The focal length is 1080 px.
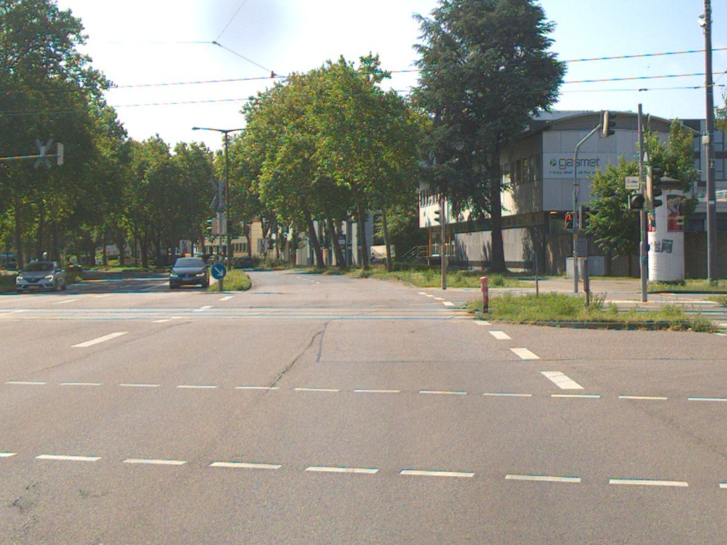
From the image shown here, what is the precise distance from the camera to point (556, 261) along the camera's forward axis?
65.4 m

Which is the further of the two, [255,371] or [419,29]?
[419,29]

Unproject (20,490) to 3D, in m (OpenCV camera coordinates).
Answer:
(-2.17, 1.32, 7.07)

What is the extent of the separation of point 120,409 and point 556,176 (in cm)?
5748

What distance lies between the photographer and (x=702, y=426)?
9.13 m

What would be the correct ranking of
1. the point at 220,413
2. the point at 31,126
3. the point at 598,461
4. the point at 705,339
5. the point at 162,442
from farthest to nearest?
the point at 31,126 > the point at 705,339 > the point at 220,413 > the point at 162,442 > the point at 598,461

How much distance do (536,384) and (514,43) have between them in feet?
182

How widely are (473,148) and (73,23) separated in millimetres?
24210

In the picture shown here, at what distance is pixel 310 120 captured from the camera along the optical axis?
7647 centimetres

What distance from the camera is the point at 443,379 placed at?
1259 cm

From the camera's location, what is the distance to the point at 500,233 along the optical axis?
225ft

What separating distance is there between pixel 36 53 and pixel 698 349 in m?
57.4

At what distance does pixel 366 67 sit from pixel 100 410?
5399cm

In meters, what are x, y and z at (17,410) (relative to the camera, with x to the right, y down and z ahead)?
(-3.23, 1.23, 10.40)

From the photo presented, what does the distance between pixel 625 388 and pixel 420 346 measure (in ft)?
18.1

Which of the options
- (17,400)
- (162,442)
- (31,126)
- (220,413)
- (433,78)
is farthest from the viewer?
(433,78)

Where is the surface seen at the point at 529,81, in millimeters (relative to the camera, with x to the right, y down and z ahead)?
(10026, -10995, 64571)

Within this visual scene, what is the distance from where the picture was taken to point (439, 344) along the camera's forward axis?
55.7 ft

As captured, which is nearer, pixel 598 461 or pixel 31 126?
pixel 598 461

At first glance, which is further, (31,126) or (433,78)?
(433,78)

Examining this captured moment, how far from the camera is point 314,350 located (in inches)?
639

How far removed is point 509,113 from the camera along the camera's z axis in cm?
6412

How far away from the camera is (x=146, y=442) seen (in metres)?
8.71
